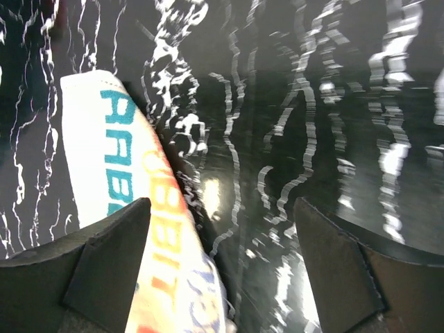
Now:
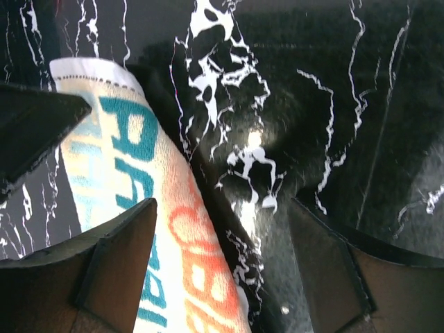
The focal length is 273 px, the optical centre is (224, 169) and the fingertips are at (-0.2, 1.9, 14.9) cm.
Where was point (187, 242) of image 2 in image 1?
[153, 171]
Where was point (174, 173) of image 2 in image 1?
[145, 131]
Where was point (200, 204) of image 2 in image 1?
[161, 149]
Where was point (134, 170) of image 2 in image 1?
[120, 132]
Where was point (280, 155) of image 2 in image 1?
[206, 118]
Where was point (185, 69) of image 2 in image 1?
[151, 78]
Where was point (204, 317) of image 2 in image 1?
[164, 222]
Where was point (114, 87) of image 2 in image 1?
[109, 85]
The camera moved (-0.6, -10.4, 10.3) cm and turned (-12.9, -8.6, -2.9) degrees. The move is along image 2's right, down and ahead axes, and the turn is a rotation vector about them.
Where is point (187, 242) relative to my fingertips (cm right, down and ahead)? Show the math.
Same point in image 1: (153, 171)
Lens distortion: small
Corrected for the turn = (153, 171) rotated by (12.9, 8.6, 2.9) degrees = (196, 107)
Parallax in y = 107 - 242 = -135 px
Pixels from centre = 107 - 169 = -62 px
Depth = (focal length × move down - pixels from centre × move ahead) / parallax = (273 × (-10.4) - (-62) × 10.3) / (-135) = (-2839.2 - (-638.6)) / (-135) = -2200.6 / (-135) = 16.3 cm
Right of the camera = (x - centre x) × depth / focal length = (187 - 224) × 16.3 / 273 = -2.2 cm
Down from the camera = (y - centre y) × depth / focal length = (242 - 169) × 16.3 / 273 = 4.4 cm
Offset = (right, down, depth) - fingertips = (-2.2, 4.4, 16.3) - (-0.2, 1.9, 14.9) = (-2.0, 2.5, 1.4) cm
Between the fingers? no
